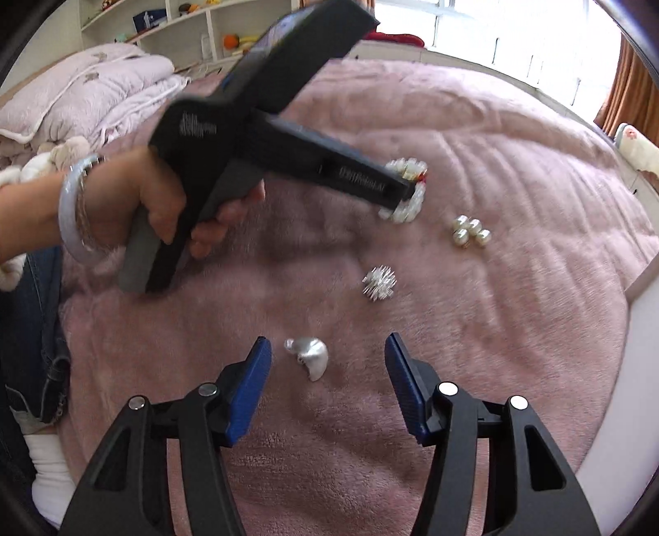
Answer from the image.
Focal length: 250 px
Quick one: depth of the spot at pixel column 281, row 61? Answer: I'd say 7.7 cm.
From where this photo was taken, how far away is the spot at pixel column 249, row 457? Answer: 11.0 cm from the camera.
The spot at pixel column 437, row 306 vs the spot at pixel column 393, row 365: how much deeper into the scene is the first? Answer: About 5.3 cm further away.
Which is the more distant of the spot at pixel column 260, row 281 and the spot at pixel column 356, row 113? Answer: I'd go with the spot at pixel column 356, row 113.
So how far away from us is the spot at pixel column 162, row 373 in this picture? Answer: Its depth is about 13.4 cm.
